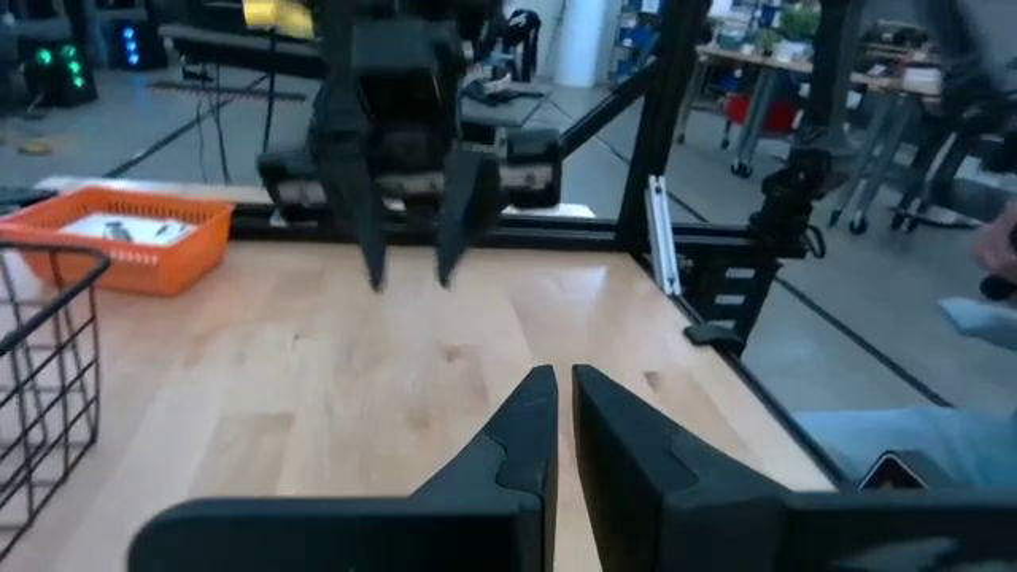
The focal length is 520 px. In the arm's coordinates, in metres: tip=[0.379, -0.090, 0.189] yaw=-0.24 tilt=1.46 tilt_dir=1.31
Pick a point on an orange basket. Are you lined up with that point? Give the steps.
Orange basket: at (156, 270)
Spot straight below the gripper: below the image
Error right in the image ≈ -0.293 m
Error up in the image ≈ 0.303 m
Image right, in the arm's axes = (cos(yaw), sin(yaw)) = (cos(-0.24), sin(-0.24)) = (0.971, -0.238)
Image up, in the arm's axes = (-sin(yaw), cos(yaw)) = (0.238, 0.971)
Move = error right · image right + error up · image up = -0.293 · (0.971, -0.238) + 0.303 · (0.238, 0.971) = (-0.212, 0.364) m
Goal = tip + move = (0.379, -0.090) + (-0.212, 0.364) = (0.167, 0.274) m
Length of the move = √((-0.212)² + 0.364²) = 0.421 m
Lined up (within 0.02 m)? 0.421 ≥ 0.02, so no
